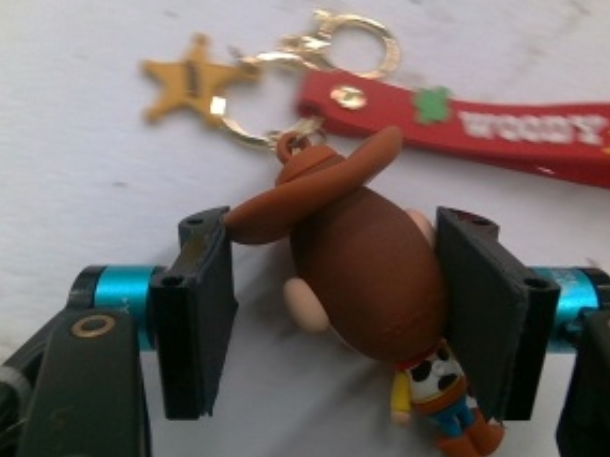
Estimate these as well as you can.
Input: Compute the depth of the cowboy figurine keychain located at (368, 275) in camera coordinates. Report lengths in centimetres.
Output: 8.6 cm
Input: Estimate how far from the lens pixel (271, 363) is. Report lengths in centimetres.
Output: 10.8 cm
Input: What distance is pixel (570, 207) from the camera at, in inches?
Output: 5.0 in
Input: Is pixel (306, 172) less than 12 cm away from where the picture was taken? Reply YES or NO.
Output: YES
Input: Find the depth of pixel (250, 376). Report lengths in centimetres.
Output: 10.6 cm
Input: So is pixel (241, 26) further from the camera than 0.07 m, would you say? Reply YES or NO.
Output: YES
